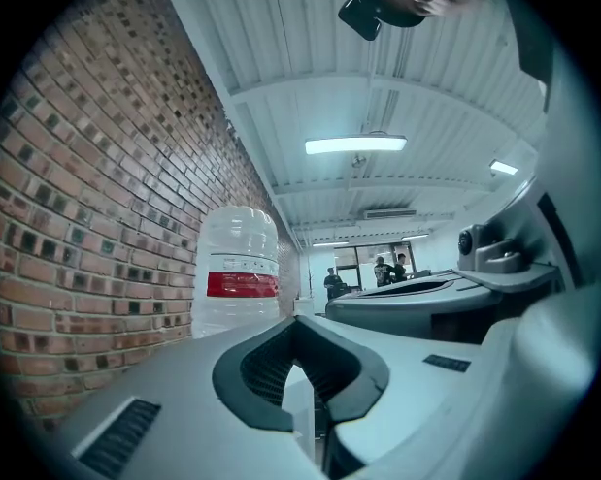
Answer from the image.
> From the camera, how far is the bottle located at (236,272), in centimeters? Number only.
31
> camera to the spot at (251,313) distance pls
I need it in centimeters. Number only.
30
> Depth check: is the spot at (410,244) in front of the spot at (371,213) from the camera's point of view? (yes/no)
no
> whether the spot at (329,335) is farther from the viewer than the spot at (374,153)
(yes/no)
no
